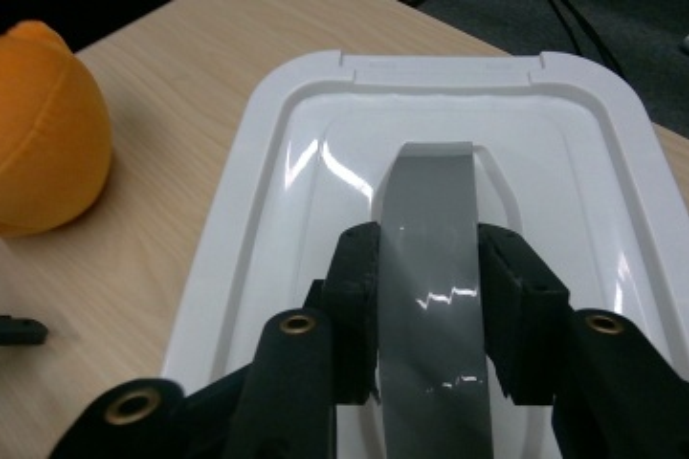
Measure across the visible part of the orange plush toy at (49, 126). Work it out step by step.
True size ≈ 13.9 cm
Opposite edges: (49, 27), (49, 230)
Size in pixels = 230 − 27 = 203 px
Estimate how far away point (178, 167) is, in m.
0.331
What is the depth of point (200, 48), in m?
0.406
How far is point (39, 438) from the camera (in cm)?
23.5
